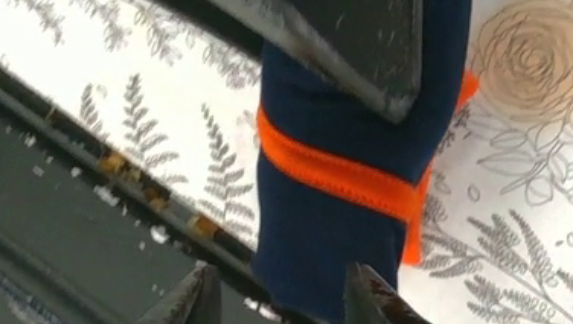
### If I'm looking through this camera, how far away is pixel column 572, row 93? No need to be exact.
209 mm

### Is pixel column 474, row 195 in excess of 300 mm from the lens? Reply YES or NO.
NO

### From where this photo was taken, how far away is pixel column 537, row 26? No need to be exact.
209 mm

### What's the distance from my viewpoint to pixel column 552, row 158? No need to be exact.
213 mm

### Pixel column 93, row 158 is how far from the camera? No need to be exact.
255 mm

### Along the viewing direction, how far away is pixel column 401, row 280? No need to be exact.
230 mm

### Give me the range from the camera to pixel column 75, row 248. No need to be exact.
261 mm

